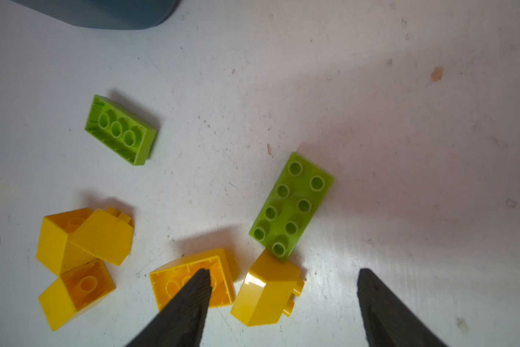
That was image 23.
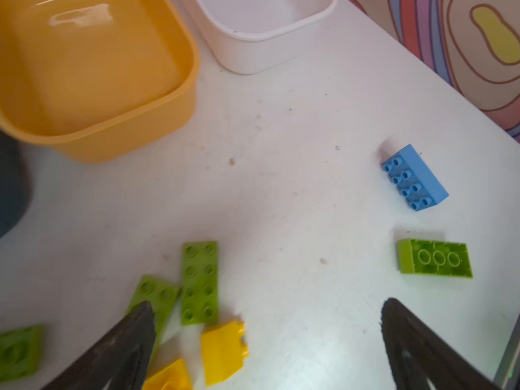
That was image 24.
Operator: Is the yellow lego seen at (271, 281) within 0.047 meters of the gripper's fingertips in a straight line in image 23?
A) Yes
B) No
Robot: A
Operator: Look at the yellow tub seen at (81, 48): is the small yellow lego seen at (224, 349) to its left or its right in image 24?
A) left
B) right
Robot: B
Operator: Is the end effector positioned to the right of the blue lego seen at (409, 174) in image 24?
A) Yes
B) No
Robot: B
